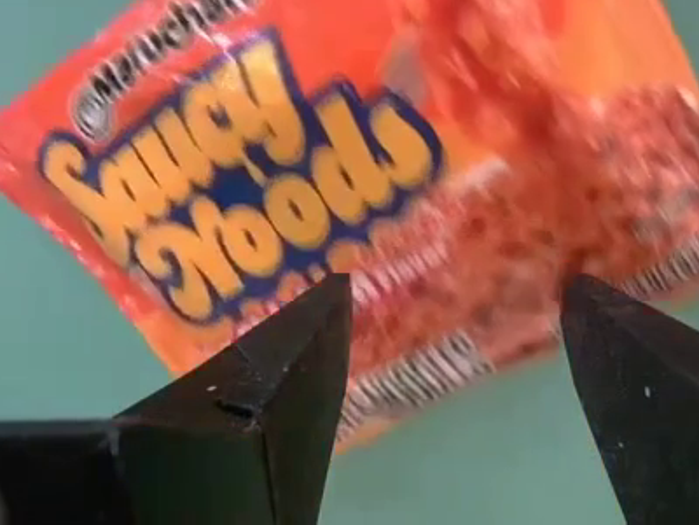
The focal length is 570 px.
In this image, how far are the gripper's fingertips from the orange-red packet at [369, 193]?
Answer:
30 millimeters in a straight line.
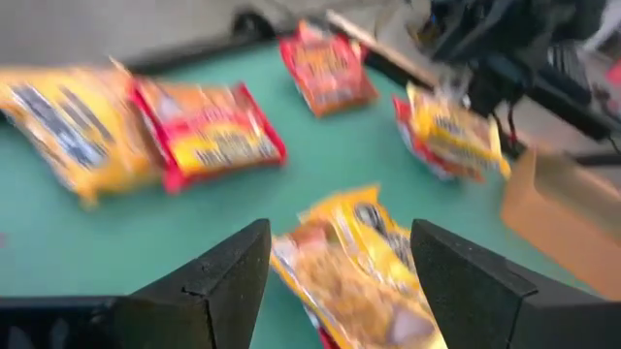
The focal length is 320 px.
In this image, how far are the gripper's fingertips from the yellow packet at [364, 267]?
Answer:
123 millimeters in a straight line.
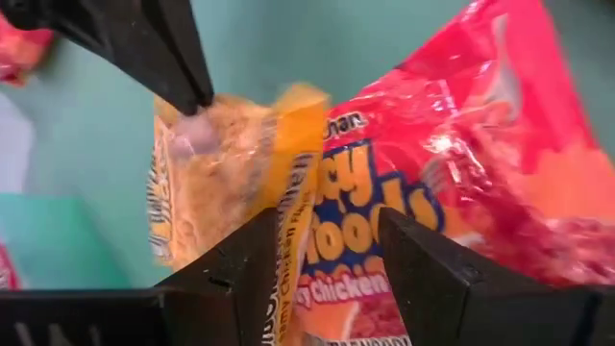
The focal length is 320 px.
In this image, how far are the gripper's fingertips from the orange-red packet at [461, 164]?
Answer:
45 millimeters in a straight line.
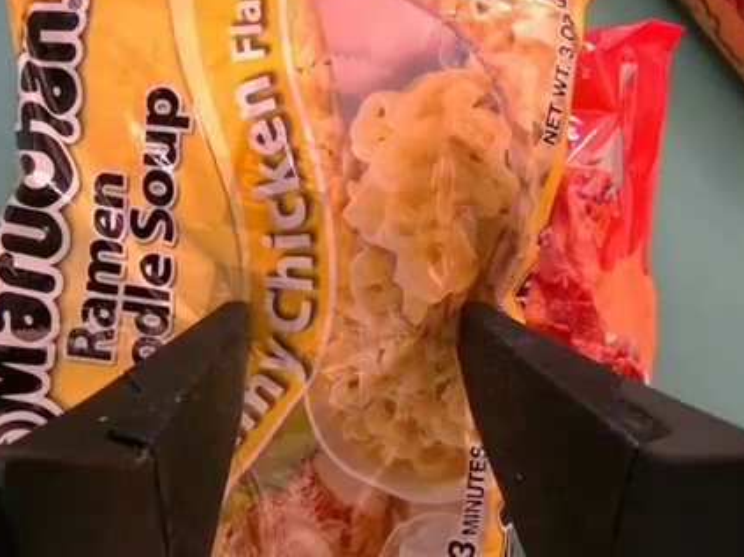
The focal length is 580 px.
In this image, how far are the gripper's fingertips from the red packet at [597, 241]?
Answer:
56 millimeters in a straight line.
